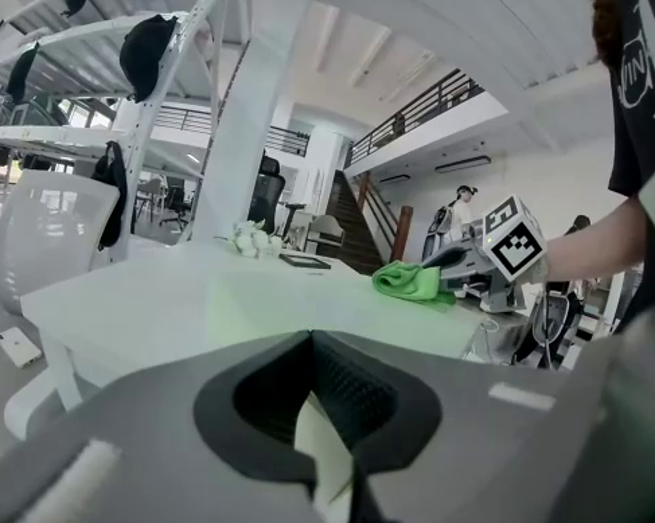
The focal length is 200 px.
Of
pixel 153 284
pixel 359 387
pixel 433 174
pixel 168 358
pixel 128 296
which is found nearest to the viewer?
pixel 359 387

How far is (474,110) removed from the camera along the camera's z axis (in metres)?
2.030

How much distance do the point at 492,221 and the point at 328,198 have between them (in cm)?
289.7

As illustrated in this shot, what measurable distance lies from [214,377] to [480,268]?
30.3 cm

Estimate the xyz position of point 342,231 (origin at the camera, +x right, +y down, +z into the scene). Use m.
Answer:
(0.211, -0.415, 2.830)

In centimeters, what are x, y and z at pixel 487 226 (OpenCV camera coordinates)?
(21.5, -4.0, 23.3)

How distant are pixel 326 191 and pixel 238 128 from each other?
7.487 ft

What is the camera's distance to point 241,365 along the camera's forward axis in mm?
71

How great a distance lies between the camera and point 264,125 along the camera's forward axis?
0.773 metres

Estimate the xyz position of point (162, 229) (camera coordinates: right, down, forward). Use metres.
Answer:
(-2.597, -0.440, 2.571)

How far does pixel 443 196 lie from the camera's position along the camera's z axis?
3834 millimetres

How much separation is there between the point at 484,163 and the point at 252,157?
394.1cm

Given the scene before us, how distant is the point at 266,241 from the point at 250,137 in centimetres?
54.0

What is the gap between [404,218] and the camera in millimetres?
3374

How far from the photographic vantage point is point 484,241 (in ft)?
0.734

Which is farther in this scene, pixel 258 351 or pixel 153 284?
pixel 153 284

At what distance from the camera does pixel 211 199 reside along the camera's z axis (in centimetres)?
78.7

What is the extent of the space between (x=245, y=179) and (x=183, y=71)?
1.925 feet

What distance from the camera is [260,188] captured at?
5.363 feet

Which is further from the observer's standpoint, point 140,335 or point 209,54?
point 209,54

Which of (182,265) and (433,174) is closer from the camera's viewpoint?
(182,265)

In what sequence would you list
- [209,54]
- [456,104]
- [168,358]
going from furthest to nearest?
[456,104] → [209,54] → [168,358]

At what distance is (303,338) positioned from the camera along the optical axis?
0.334 ft
